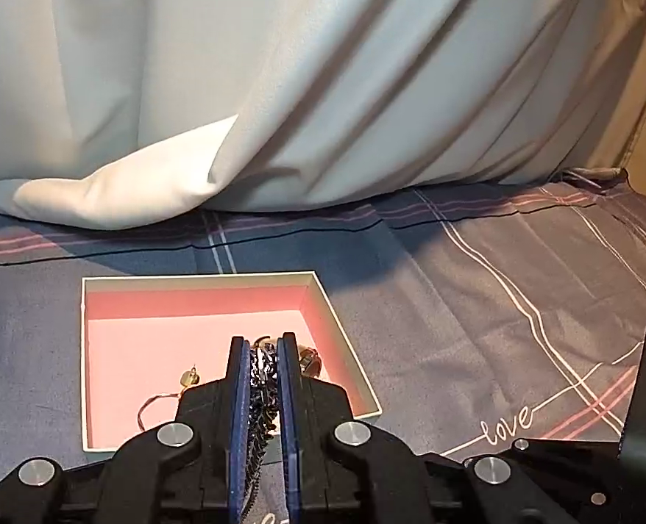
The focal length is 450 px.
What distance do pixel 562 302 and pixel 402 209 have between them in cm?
24.2

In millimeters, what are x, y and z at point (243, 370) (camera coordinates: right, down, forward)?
(-18, 26, 104)

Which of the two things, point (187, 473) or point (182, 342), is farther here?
point (182, 342)

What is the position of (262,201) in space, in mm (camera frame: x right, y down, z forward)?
(-62, -62, 457)

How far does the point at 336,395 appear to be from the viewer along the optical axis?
0.10 metres

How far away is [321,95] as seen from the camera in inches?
13.80

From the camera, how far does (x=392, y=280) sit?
1.561ft

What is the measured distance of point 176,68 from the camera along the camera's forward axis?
1.109ft

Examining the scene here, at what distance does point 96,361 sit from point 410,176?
0.41 m

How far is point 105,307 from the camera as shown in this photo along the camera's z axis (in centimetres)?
33.6

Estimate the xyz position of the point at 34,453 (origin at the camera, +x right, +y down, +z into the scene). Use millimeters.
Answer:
(-188, 135, 240)

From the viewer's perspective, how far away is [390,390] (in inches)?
14.43

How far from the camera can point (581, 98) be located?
65.3cm

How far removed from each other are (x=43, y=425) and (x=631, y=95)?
110.3cm

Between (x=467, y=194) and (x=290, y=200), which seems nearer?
(x=290, y=200)

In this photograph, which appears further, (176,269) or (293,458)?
(176,269)

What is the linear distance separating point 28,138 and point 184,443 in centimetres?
41.6

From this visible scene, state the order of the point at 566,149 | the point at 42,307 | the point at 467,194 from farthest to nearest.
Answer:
1. the point at 566,149
2. the point at 467,194
3. the point at 42,307

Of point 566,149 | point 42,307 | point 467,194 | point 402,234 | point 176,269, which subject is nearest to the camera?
point 42,307

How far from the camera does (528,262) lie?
1.818 feet

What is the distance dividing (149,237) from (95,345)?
14.8 centimetres

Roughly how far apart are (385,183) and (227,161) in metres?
0.24

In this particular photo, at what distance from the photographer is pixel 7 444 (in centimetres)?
23.6
